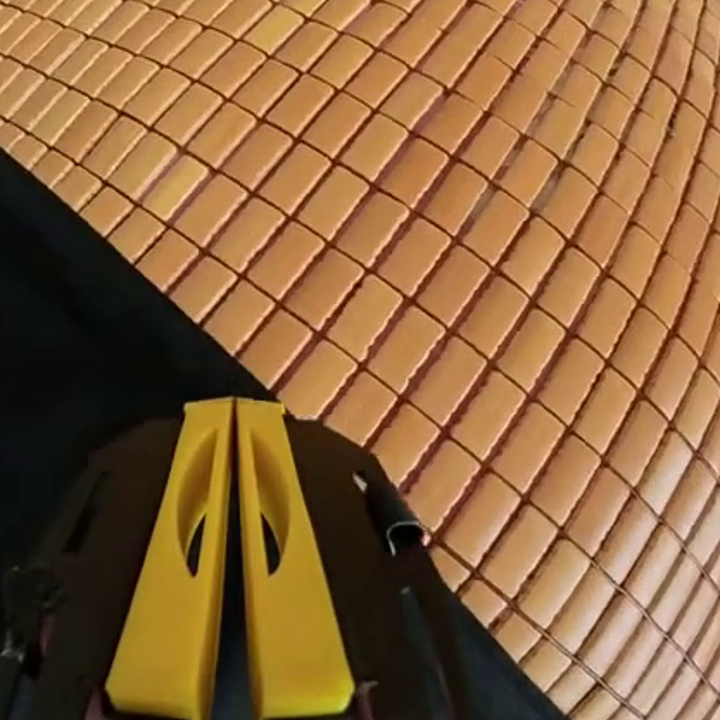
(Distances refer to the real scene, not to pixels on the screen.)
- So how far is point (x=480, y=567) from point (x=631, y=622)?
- My estimate is 101 millimetres.
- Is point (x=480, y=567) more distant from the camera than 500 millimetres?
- no
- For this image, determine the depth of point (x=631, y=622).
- 227 millimetres or so.
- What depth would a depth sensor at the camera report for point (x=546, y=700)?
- Estimated at 208 millimetres.
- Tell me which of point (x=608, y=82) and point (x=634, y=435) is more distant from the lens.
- That would be point (x=608, y=82).
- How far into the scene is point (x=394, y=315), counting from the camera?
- 251 millimetres or so.
